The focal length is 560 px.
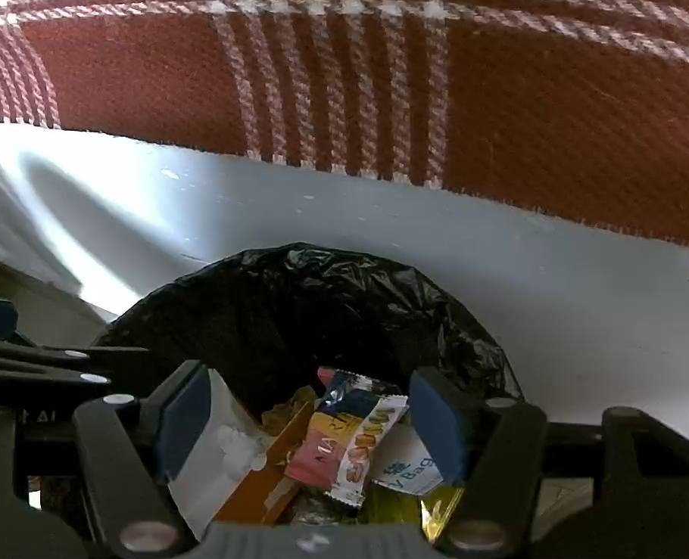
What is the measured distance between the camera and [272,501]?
1.192 ft

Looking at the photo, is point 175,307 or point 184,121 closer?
point 184,121

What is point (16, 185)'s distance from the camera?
0.548 meters

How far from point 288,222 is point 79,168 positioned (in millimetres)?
213

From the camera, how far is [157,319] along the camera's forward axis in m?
0.366

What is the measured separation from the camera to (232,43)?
0.631 feet

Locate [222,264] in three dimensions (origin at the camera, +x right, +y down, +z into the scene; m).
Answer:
(-0.078, -0.009, 0.357)

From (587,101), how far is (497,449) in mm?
116

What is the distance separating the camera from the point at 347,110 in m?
0.200

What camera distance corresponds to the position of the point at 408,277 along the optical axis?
320 mm

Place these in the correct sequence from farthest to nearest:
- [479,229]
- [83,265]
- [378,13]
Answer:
[83,265], [479,229], [378,13]

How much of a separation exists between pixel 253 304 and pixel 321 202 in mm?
91

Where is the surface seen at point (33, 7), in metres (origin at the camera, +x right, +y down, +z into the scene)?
(-0.142, -0.123, 0.208)

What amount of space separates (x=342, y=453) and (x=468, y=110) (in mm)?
241

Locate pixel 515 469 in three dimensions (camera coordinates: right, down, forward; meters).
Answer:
(0.024, 0.027, 0.074)

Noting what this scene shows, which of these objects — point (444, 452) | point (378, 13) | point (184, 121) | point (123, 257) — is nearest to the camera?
point (444, 452)

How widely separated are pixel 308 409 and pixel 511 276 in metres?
0.171

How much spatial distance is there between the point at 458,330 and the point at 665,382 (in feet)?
0.512

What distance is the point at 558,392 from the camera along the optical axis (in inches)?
14.90

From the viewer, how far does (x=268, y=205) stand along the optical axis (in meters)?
0.363

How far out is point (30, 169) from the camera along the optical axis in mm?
492

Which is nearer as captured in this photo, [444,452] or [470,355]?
[444,452]

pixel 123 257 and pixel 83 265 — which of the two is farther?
pixel 83 265
